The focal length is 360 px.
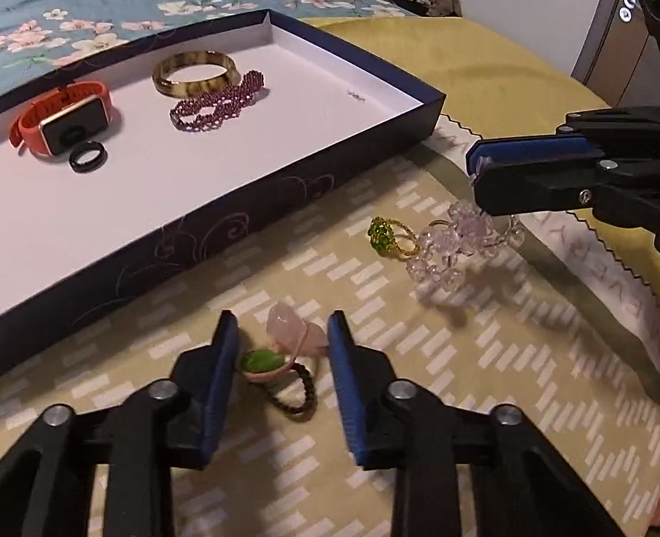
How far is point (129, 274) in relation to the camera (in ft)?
0.370

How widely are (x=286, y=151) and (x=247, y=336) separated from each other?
0.107 m

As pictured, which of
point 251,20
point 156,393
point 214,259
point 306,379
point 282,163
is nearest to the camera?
point 156,393

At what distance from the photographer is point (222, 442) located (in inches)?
4.13

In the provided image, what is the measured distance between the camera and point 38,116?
163mm

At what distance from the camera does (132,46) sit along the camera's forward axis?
19.7 cm

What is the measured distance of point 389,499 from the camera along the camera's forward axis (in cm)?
10.3

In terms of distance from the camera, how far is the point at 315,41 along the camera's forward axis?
0.244m

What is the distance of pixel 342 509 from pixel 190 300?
9.5 centimetres

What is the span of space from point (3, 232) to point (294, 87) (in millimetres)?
208

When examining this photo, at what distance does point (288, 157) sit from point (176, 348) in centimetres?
11.5

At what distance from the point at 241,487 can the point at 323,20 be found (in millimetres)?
387

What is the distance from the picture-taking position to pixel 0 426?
0.270ft

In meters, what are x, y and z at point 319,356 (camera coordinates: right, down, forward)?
(-0.003, 0.032, 0.128)

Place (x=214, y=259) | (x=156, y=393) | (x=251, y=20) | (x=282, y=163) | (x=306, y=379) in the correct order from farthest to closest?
(x=251, y=20), (x=282, y=163), (x=214, y=259), (x=306, y=379), (x=156, y=393)

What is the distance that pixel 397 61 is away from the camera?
285 mm

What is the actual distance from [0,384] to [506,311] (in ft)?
0.717

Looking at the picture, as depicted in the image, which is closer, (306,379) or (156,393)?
(156,393)

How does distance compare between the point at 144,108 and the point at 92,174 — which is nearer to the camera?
the point at 92,174

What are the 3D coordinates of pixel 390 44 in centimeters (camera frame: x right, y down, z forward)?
(6.8, -22.2, 31.0)

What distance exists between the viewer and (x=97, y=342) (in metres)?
0.113

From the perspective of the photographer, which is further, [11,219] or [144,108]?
[144,108]

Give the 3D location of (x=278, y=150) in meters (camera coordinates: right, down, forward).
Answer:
(-0.027, -0.064, 0.187)
